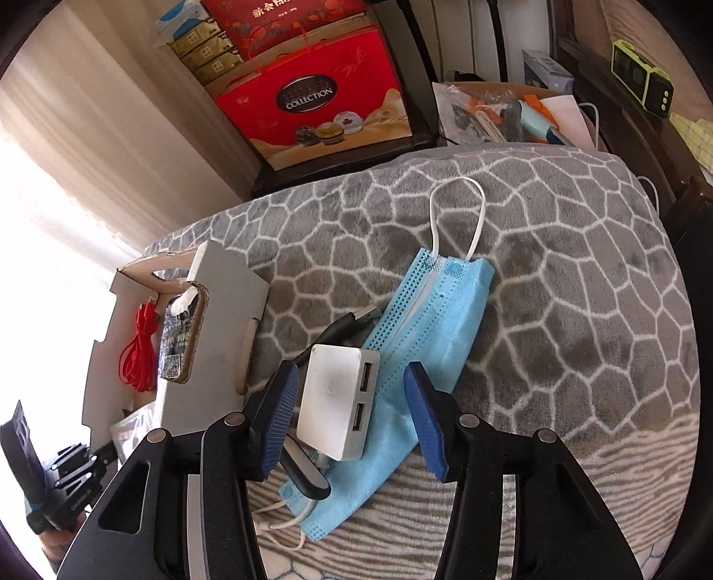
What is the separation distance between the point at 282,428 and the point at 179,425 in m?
0.070

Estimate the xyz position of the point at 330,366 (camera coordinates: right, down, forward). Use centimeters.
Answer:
(-0.9, 3.3, 12.9)

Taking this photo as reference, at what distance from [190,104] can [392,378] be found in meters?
0.661

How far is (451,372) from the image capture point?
0.117 m

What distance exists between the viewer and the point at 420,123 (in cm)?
47.9

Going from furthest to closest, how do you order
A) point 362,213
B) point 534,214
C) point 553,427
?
point 362,213 > point 534,214 > point 553,427

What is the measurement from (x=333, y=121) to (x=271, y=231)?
37.0 cm

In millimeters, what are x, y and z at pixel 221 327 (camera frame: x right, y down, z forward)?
(-73, 18, 144)

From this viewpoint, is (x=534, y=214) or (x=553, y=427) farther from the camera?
(x=534, y=214)

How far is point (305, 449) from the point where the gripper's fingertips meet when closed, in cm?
5.3

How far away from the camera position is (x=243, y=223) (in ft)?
0.765

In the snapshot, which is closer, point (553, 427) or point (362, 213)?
point (553, 427)

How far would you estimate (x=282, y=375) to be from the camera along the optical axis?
10.2 cm

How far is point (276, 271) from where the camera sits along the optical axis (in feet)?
0.636

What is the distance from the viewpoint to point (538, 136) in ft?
1.119

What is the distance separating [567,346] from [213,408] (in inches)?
7.66

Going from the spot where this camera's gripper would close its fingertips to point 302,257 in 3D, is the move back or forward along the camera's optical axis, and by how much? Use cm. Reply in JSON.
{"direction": "forward", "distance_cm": 6.0}

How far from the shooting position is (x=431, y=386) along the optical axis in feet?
0.313

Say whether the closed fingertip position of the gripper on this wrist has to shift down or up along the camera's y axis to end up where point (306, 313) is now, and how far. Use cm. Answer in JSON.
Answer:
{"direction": "up", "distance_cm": 2.6}

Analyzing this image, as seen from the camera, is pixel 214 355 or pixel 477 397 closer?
pixel 477 397

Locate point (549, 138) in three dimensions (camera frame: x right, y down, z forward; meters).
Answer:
(0.342, -0.271, 0.318)

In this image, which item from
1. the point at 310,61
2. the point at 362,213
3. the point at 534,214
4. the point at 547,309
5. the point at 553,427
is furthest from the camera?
the point at 310,61

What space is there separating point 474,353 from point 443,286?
0.130ft

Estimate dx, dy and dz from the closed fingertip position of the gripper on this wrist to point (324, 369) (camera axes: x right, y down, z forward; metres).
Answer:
(-0.014, -0.001, 0.002)

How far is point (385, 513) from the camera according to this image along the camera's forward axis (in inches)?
4.17

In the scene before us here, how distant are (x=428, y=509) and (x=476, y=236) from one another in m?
0.151

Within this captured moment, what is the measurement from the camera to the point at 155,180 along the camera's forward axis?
14.14 inches
